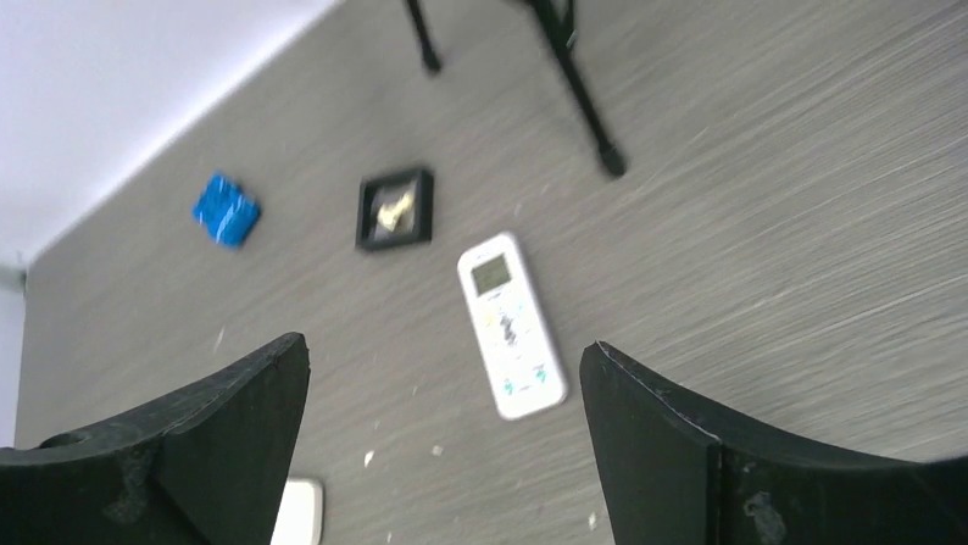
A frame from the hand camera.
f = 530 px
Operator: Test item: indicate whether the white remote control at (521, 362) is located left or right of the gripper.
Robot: Looks like right.
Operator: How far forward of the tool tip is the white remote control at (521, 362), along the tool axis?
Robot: 4.4 in more.
